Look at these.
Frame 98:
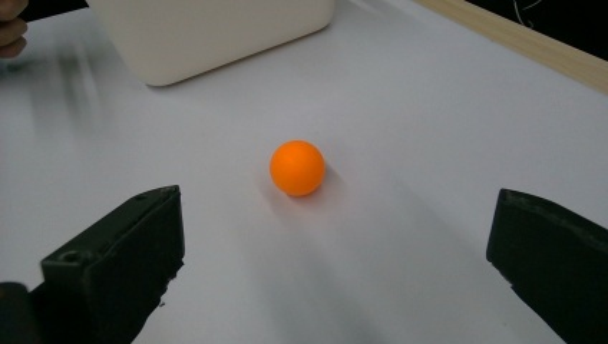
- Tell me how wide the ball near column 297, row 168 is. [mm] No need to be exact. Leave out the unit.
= 39
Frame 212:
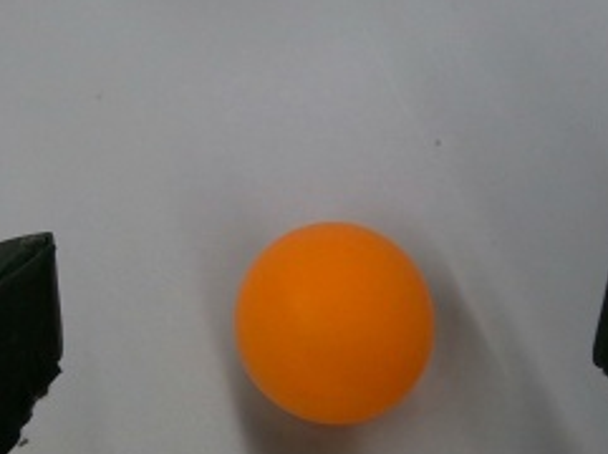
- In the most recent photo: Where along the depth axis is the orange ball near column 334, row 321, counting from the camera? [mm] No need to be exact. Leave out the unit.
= 97
